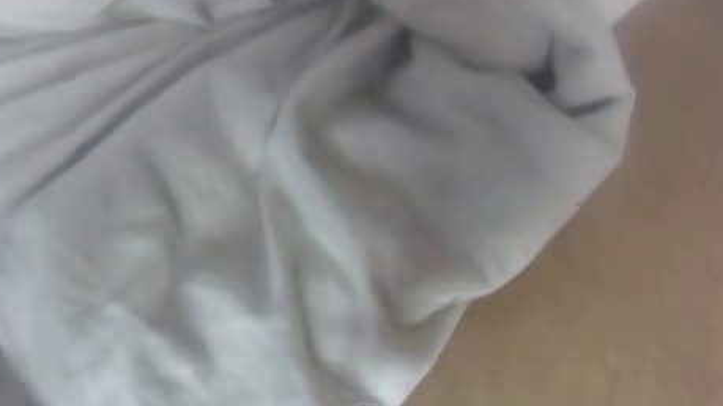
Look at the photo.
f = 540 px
what is distance of pixel [284, 346] to the camera -> 127mm
dist pixel [167, 383] to pixel [76, 44]? -> 117mm
How much distance lies between pixel [123, 155] and pixel [139, 84], point to point? -> 28mm
Given 200mm, is pixel [167, 383] nearer the camera than that? Write 1 for yes and 0 for no. -> 1
Estimate how far from the lens pixel [161, 202] is. -> 139mm
